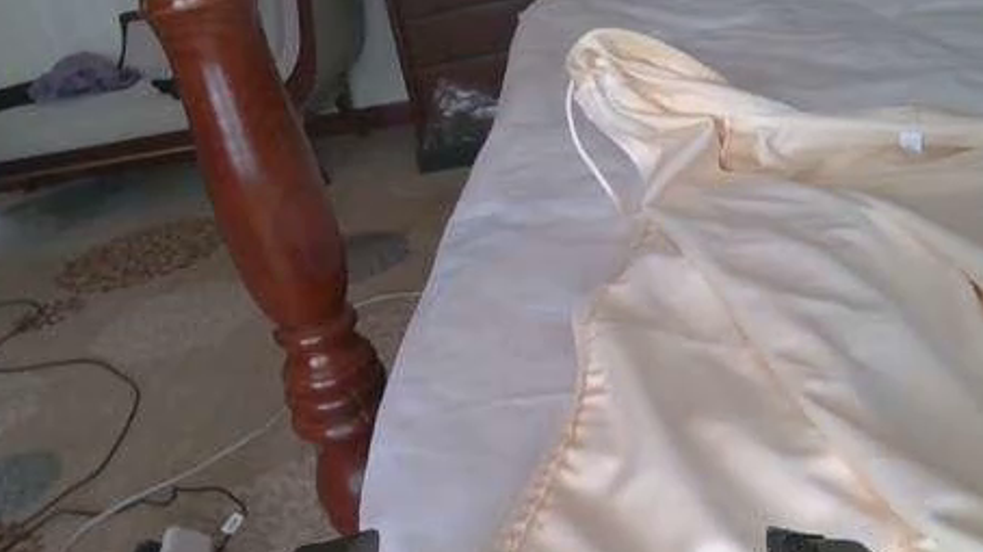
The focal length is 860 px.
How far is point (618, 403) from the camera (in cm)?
41.2
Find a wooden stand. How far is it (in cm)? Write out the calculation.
Location: (273, 211)
Endpoints: (206, 178), (308, 142)
Size in the image = sqrt((308 - 206)^2 + (178 - 142)^2) = 108 px
Real size: about 8.8 cm
Depth = focal length * real size / size in the image = 860 * 8.8 / 108 = 70.1 cm
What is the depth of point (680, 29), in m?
1.250
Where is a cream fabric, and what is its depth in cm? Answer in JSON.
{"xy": [912, 334], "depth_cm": 40.1}
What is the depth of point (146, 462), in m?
1.662
